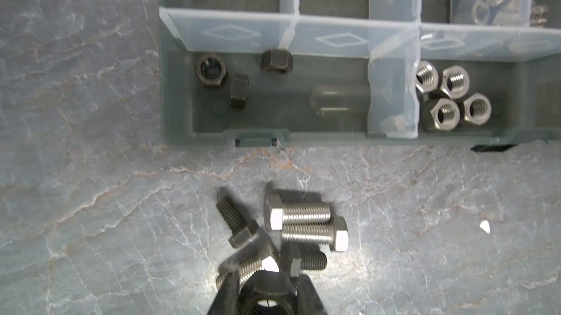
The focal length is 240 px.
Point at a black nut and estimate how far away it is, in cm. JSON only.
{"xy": [275, 59], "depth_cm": 16.2}
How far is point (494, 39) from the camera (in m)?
0.155
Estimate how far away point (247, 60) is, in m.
0.174
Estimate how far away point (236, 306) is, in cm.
8.6
